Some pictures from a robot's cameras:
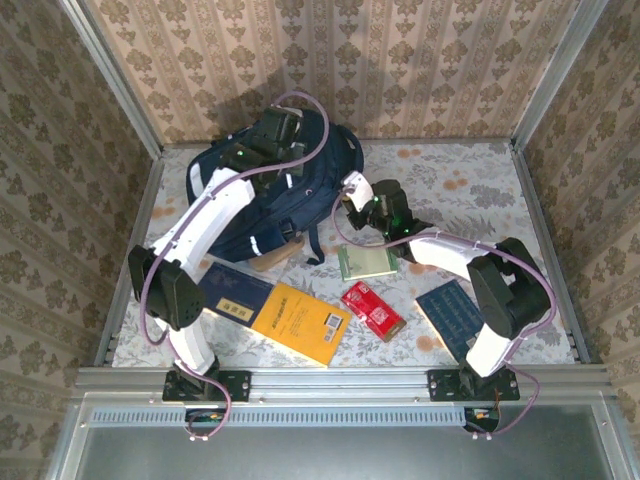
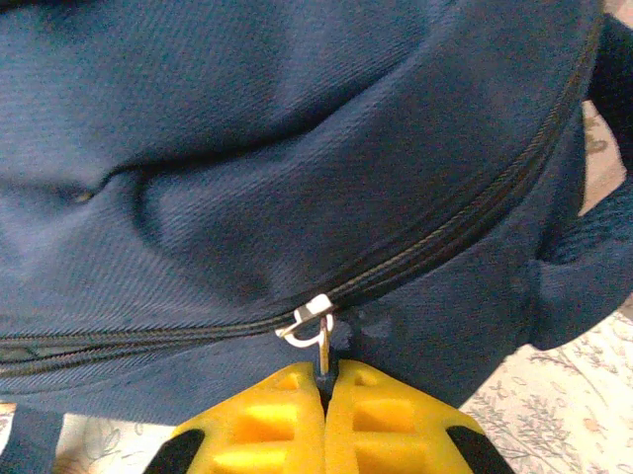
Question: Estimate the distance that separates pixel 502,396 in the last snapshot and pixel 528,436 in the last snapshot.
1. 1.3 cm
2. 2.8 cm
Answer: 2

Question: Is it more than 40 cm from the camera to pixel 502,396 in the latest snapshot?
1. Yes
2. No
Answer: 2

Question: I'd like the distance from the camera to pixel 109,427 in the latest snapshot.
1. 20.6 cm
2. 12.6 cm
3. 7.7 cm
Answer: 1

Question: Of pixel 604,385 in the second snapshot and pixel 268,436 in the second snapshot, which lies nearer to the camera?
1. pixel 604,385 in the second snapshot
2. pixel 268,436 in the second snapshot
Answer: 2

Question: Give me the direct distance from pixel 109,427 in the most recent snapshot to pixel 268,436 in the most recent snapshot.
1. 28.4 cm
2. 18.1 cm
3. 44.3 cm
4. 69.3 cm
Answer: 2

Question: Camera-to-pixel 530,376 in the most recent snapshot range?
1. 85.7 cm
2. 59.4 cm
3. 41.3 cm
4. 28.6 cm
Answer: 4

